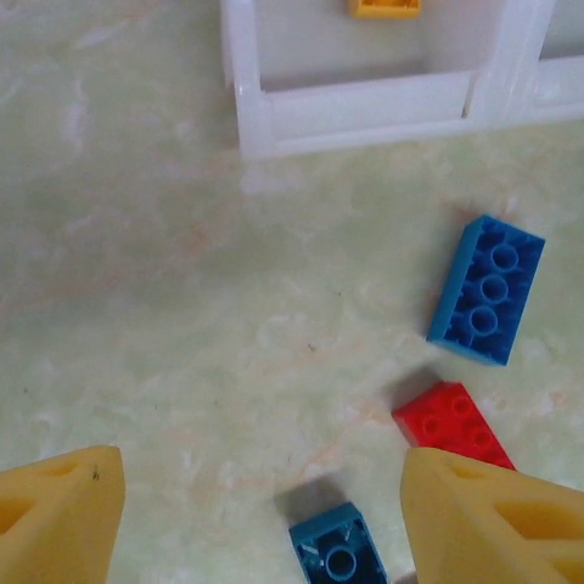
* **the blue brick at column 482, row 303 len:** 6.7 cm
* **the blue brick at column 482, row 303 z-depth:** 22.2 cm
